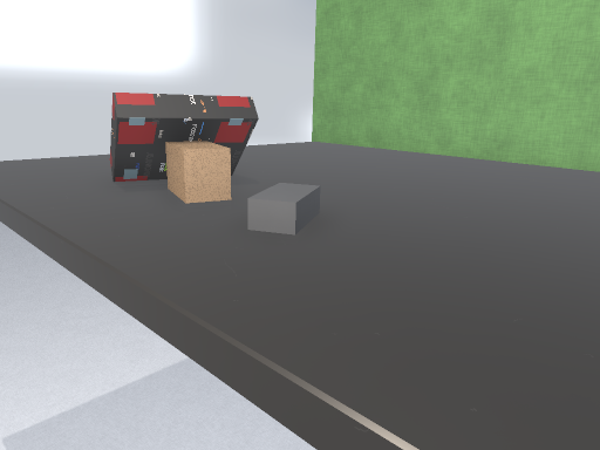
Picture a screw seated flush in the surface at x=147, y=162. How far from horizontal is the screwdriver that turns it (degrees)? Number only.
50
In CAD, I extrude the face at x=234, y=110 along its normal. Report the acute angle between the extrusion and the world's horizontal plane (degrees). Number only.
40
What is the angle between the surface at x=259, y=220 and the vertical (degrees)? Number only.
0
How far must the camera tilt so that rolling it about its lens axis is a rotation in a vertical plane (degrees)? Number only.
15
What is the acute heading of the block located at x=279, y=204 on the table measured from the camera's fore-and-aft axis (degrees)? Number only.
16
